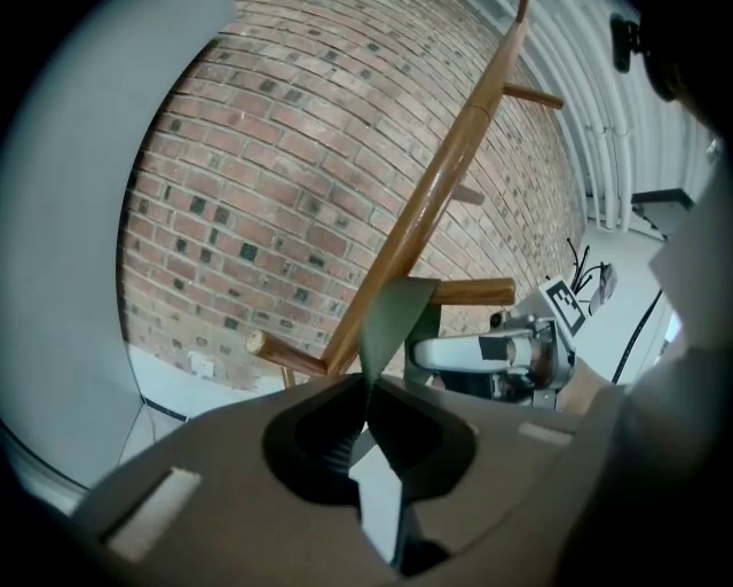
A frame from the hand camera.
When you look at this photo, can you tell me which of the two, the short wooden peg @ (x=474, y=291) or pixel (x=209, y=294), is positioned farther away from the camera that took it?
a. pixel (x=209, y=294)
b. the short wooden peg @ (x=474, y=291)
a

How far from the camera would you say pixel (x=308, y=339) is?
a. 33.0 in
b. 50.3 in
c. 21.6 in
c

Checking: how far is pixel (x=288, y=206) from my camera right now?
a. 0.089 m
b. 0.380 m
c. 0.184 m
b

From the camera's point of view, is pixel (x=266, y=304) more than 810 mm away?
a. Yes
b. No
b

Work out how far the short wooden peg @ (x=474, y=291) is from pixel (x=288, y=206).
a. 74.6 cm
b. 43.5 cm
b

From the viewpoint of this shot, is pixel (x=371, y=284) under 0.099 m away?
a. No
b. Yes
a

